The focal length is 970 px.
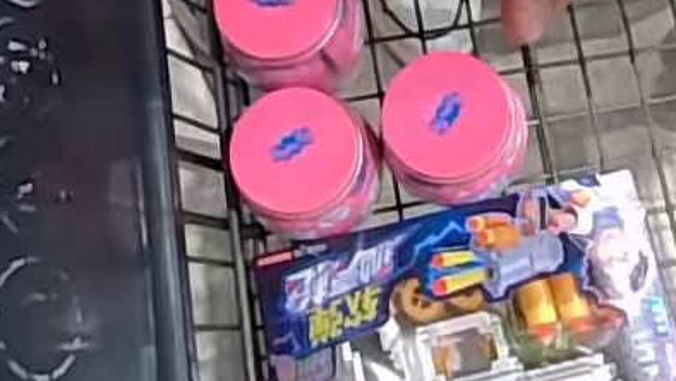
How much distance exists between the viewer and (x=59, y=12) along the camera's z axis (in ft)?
1.102

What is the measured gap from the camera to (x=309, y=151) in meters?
0.412

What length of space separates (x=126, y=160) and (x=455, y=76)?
0.140 metres

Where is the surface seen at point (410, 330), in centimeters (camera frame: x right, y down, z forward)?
(3.2, 6.1, 42.8)

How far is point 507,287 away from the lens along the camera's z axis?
416 mm

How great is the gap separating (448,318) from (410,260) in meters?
0.031

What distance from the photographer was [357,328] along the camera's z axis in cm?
42.7

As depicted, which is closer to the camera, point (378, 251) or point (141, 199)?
point (141, 199)

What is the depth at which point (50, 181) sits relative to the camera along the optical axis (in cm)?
31.3

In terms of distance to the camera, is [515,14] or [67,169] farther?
[515,14]

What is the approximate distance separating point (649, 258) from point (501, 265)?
30.1 centimetres

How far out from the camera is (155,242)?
1.150 ft

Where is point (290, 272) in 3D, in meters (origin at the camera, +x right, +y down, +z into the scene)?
(-0.020, 0.036, 0.439)

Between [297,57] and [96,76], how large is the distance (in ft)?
0.362

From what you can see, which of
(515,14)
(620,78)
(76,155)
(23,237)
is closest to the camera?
(23,237)

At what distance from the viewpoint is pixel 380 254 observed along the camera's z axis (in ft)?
1.417

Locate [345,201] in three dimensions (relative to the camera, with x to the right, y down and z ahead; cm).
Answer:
(0.4, 0.5, 42.1)

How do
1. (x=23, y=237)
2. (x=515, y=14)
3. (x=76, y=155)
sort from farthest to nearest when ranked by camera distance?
(x=515, y=14) > (x=76, y=155) > (x=23, y=237)

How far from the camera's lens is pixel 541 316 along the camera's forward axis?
41.9cm

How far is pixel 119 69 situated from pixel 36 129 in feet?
0.168

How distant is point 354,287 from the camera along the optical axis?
43.1 centimetres

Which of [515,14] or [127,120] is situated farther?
[515,14]

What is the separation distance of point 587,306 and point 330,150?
0.129 m
